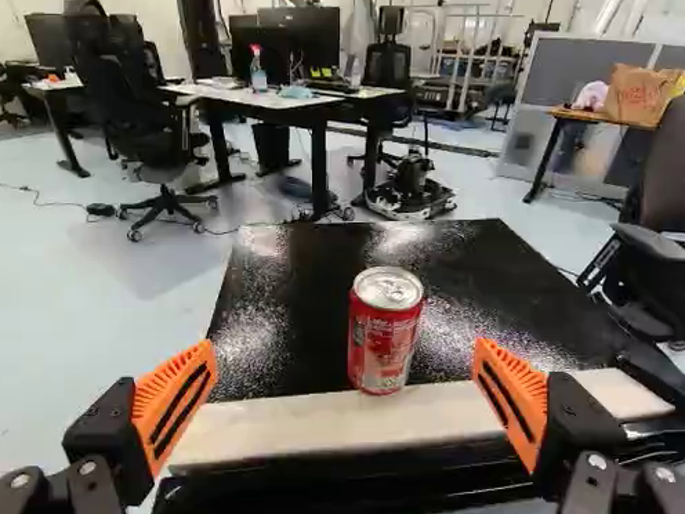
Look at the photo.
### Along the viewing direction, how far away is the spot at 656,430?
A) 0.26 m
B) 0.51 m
A

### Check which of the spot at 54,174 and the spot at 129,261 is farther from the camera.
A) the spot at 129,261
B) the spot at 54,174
B

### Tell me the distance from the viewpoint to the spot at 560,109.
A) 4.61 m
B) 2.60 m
B

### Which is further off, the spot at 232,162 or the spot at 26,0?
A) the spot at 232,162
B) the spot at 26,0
B

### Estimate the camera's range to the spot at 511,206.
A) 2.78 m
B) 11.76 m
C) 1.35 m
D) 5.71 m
A

